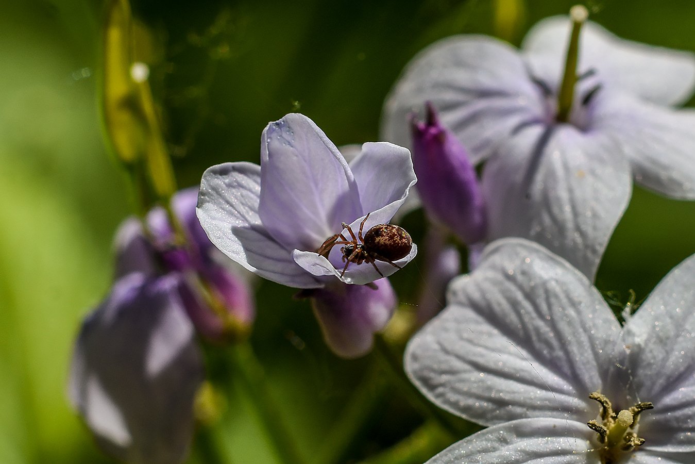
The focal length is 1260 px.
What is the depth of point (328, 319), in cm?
9.3
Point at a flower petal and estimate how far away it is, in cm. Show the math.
Position in the image: (515, 338)
Endpoints: (411, 378), (607, 308)
Size in pixels = sqrt((607 - 411)^2 + (378 - 308)^2) = 208 px
True size: about 1.5 cm
Distance from the camera = focal length * true size / size in pixels = 1260 * 1.5 / 208 = 9.1 cm
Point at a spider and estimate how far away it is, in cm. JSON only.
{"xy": [370, 245], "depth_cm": 8.5}
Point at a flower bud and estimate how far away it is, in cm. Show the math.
Position in the image: (447, 179)
Endpoints: (427, 104), (473, 242)
Size in pixels = sqrt((473 - 427)^2 + (242 - 104)^2) = 145 px
True size: about 1.2 cm
Distance from the camera = focal length * true size / size in pixels = 1260 * 1.2 / 145 = 10.4 cm
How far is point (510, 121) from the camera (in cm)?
11.3
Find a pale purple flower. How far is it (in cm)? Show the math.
Position in the image: (304, 203)
Endpoints: (201, 220), (414, 182)
Size in pixels = sqrt((414 - 201)^2 + (220 - 182)^2) = 216 px
True size: about 1.5 cm
Distance from the camera = focal length * true size / size in pixels = 1260 * 1.5 / 216 = 8.8 cm
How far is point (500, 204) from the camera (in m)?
0.105
